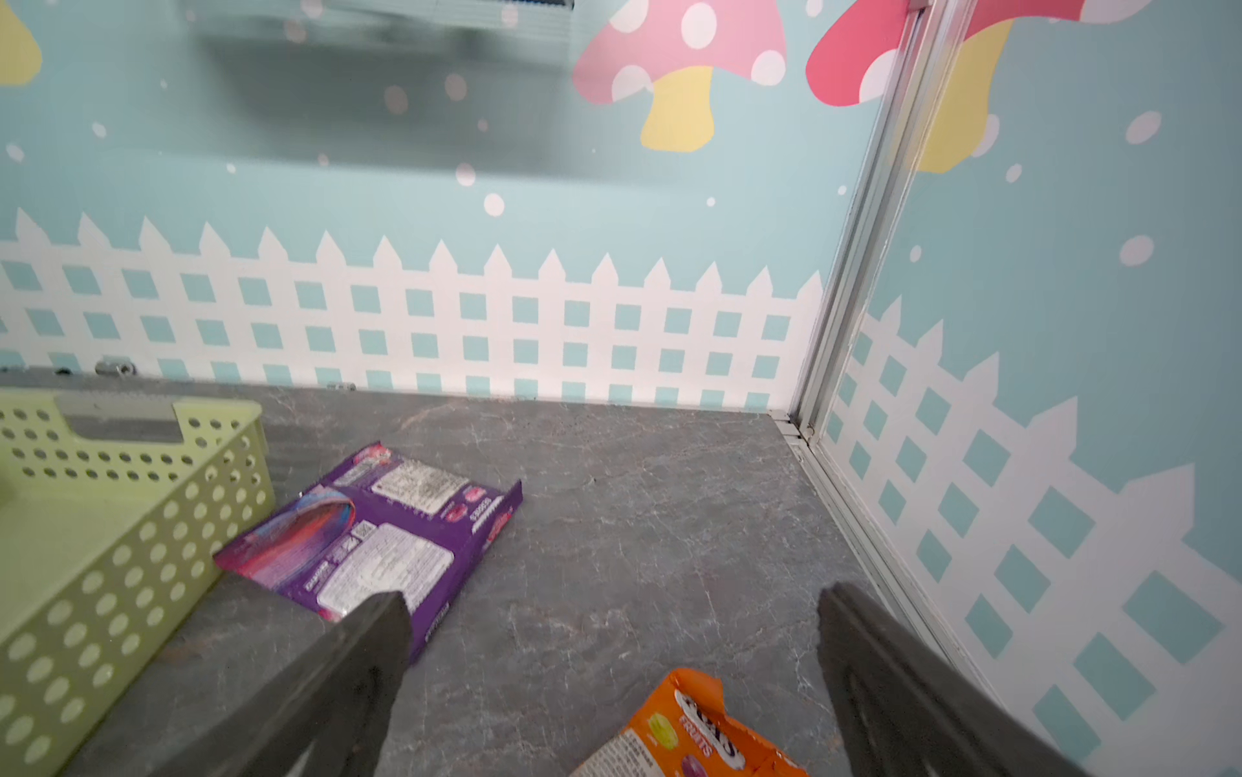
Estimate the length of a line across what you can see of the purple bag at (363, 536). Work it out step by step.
Actual size ~ 12.8 cm
Edges: (324, 617), (403, 457)
Size in pixels = sqrt((403 - 324)**2 + (617 - 457)**2) = 178 px
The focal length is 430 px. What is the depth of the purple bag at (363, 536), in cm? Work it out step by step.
Distance from the camera = focal length * actual size / size in pixels = 430 * 12.8 / 178 = 30.9 cm
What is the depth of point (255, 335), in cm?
51.5
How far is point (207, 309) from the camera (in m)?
0.50
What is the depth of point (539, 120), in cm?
43.4
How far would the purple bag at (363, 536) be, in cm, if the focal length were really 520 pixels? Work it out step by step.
Distance from the camera = focal length * actual size / size in pixels = 520 * 12.8 / 178 = 37.4 cm
